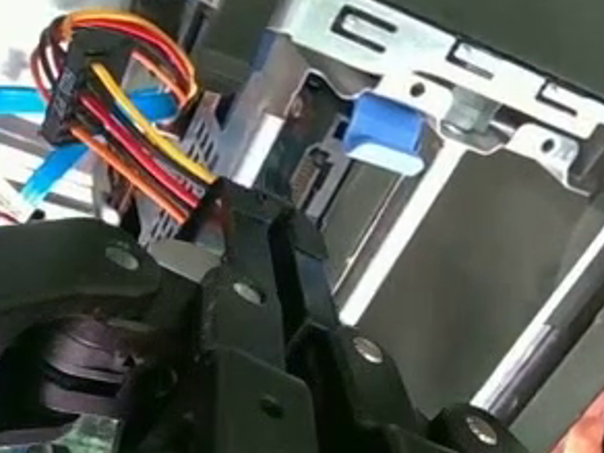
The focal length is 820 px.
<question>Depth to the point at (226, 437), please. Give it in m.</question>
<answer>0.080 meters</answer>
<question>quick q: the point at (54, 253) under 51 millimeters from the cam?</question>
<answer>no</answer>
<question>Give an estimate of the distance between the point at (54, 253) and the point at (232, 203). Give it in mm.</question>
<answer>52 millimeters</answer>
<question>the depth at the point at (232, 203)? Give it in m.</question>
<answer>0.148 meters</answer>
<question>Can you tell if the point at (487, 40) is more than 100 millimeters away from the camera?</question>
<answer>yes</answer>
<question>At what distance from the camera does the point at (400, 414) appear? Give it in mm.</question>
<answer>115 millimeters</answer>
